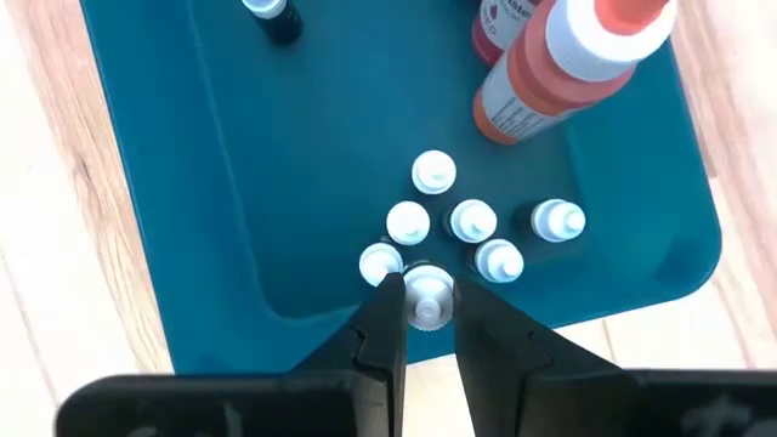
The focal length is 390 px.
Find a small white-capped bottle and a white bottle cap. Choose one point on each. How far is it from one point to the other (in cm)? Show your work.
Small white-capped bottle: pixel (498, 255), depth ≈ 15.5 cm
White bottle cap: pixel (408, 223), depth ≈ 16.3 cm
Offset across the image ≈ 3.7 cm
Depth offset = 16.3 - 15.5 = 0.8 cm
Total distance = sqrt(offset across the image^2 + depth offset^2) = sqrt(3.7^2 + 0.8^2) = 3.8 cm
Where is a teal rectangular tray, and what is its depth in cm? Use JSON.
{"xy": [273, 135], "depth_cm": 19.7}
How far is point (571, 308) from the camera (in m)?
0.139
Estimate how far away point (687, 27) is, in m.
0.193
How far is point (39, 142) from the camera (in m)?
0.200
